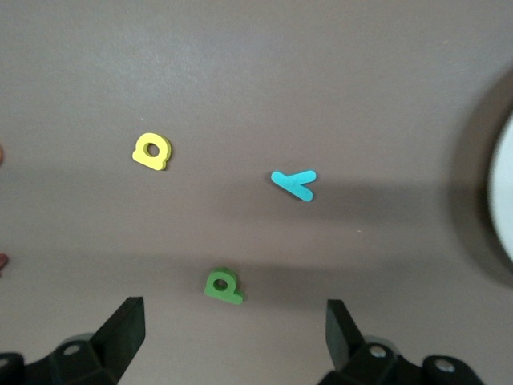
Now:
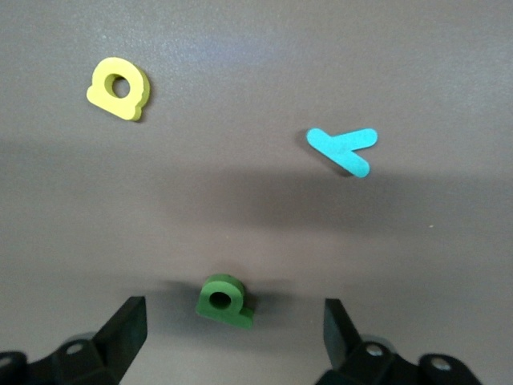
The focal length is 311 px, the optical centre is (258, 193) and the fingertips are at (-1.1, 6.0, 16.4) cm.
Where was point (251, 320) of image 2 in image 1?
[242, 297]
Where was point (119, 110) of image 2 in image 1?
[152, 164]
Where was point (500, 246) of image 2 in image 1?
[415, 241]
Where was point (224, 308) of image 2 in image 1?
[223, 290]
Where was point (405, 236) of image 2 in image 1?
[343, 238]
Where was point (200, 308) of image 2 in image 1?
[207, 290]
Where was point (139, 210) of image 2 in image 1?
[165, 226]
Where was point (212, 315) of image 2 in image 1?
[215, 295]
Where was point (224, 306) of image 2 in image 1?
[223, 288]
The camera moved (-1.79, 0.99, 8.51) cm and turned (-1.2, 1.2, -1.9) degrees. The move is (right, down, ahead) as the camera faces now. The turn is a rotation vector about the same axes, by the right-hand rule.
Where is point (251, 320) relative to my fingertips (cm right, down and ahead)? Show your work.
In image 1: (242, 297)
Lens distortion: small
With the camera's turn undone = (242, 297) rotated by (1.2, -1.2, 1.9) degrees = (232, 289)
Parallax in y = 289 - 320 = -31 px
Pixels from centre = 289 - 193 = 96 px
Depth = (focal length * move down - pixels from centre * move ahead) / parallax = (311 * 0.99 - 96 * 8.51) / (-31) = (307.89 - 816.96) / (-31) = -509.07 / (-31) = 16.4 cm
Right of the camera = (x - centre x) * depth / focal length = (251 - 258) * 16.4 / 311 = -0.4 cm
Down from the camera = (y - centre y) * depth / focal length = (320 - 193) * 16.4 / 311 = 6.7 cm
Offset = (right, down, depth) - fingertips = (-0.4, 6.7, 16.4) - (-1.1, 6.0, 16.4) = (0.7, 0.7, 0.0) cm
If I closed now, would that point be between the fingertips? yes
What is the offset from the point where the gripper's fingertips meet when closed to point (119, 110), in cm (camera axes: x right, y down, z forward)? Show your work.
In image 1: (152, 164)
Lens distortion: small
With the camera's turn undone = (152, 164) rotated by (1.2, -1.2, 1.9) degrees = (146, 154)
Parallax in y = 154 - 110 = 44 px
Pixels from centre = 154 - 193 = -39 px
Depth = (focal length * move down - pixels from centre * move ahead) / parallax = (311 * 0.99 - (-39) * 8.51) / 44 = (307.89 - (-331.89)) / 44 = 639.78 / 44 = 14.5 cm
Right of the camera = (x - centre x) * depth / focal length = (119 - 258) * 14.5 / 311 = -6.5 cm
Down from the camera = (y - centre y) * depth / focal length = (110 - 193) * 14.5 / 311 = -3.9 cm
Offset = (right, down, depth) - fingertips = (-6.5, -3.9, 14.5) - (-1.1, 6.0, 16.4) = (-5.4, -9.9, -1.9) cm
If I closed now, would that point be between the fingertips? no
